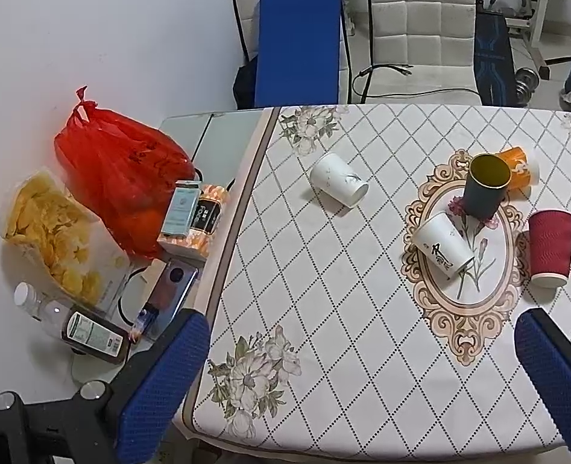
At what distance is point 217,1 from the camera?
1.085 metres

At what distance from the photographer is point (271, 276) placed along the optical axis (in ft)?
2.052

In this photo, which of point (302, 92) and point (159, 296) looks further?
point (302, 92)

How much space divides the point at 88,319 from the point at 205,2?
0.989 m

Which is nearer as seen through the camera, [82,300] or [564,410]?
[564,410]

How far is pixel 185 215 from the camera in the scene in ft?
2.151

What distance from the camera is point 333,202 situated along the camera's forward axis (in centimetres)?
66.8

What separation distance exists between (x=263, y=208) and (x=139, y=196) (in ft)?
0.789

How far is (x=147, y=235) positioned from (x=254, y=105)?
31.95 inches

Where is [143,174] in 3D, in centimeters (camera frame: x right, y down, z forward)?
(-27.3, -10.2, 66.0)

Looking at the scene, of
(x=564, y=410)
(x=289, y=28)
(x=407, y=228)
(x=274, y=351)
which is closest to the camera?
(x=564, y=410)

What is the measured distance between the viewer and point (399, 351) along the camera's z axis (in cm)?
50.9

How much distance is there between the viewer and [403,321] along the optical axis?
0.529 meters

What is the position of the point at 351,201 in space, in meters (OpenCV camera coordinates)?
(0.115, -0.053, 0.635)

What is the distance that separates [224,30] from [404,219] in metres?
0.995

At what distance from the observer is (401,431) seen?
0.449m

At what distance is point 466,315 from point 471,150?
339 mm

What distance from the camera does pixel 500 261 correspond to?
528mm

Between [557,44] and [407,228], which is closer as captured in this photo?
[407,228]

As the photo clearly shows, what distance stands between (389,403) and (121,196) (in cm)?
56.5

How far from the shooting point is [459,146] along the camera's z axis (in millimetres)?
661

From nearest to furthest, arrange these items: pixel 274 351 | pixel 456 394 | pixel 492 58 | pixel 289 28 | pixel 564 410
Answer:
pixel 564 410
pixel 456 394
pixel 274 351
pixel 289 28
pixel 492 58

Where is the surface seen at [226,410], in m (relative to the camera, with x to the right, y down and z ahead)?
(-0.103, 0.276, 0.528)
